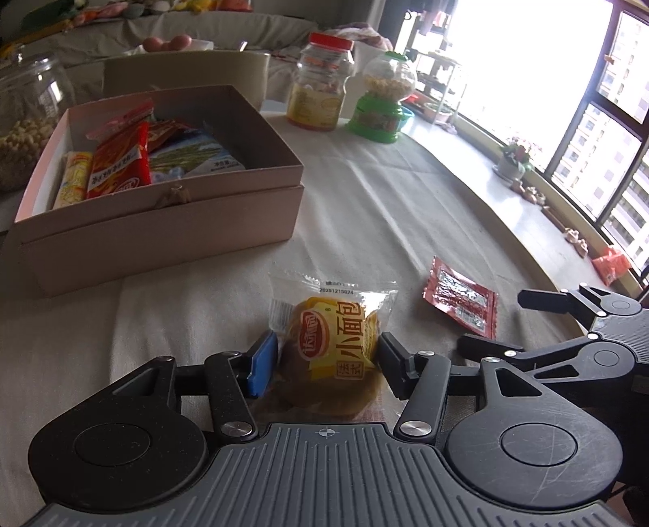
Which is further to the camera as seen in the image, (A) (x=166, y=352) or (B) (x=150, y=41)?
(B) (x=150, y=41)

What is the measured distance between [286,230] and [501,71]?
3.162 metres

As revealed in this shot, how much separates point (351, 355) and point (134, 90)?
391 millimetres

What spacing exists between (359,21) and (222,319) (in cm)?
212.1

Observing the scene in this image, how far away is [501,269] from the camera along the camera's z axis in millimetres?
288

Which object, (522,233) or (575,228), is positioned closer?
(522,233)

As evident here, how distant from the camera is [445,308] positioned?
21.4 centimetres

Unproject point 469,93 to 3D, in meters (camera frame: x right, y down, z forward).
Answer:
(1.519, -1.838, 2.553)

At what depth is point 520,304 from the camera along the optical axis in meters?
0.236

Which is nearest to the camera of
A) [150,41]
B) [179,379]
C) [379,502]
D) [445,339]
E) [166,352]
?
[379,502]

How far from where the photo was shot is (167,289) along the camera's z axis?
0.179 m

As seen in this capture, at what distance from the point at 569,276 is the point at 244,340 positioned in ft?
6.616

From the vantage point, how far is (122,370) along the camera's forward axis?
134mm

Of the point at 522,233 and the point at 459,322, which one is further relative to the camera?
the point at 522,233

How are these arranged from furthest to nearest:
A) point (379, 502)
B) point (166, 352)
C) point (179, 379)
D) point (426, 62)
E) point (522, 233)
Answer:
point (426, 62) > point (522, 233) > point (166, 352) > point (179, 379) > point (379, 502)

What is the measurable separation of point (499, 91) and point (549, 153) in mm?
799

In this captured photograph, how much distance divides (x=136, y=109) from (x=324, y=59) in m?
0.262

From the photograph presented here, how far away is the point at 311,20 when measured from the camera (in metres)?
1.608

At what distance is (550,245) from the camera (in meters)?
1.639

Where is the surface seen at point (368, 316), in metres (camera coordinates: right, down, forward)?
(0.020, 0.023, 0.141)

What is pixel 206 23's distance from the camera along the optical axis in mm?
1288

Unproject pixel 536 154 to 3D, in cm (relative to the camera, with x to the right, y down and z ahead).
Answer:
(191.2, -103.4, 213.4)

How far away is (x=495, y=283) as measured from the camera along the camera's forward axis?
0.267m
